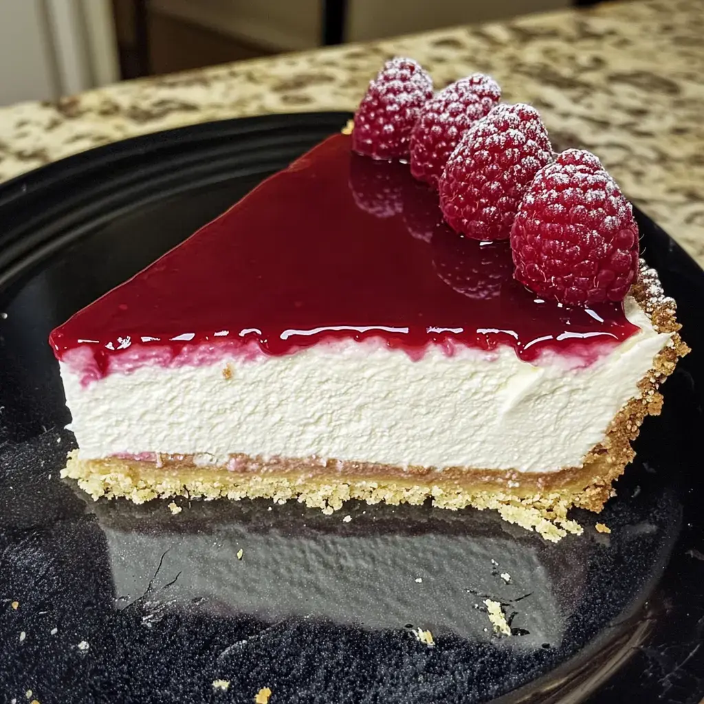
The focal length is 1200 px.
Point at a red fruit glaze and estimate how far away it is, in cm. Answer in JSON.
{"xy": [325, 282], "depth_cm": 21.0}
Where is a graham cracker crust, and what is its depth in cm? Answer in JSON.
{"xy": [412, 484], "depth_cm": 22.4}
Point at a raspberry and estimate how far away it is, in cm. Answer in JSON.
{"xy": [576, 234], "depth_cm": 19.4}
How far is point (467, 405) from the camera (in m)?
0.213
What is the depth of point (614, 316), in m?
0.203
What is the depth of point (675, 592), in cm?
19.4
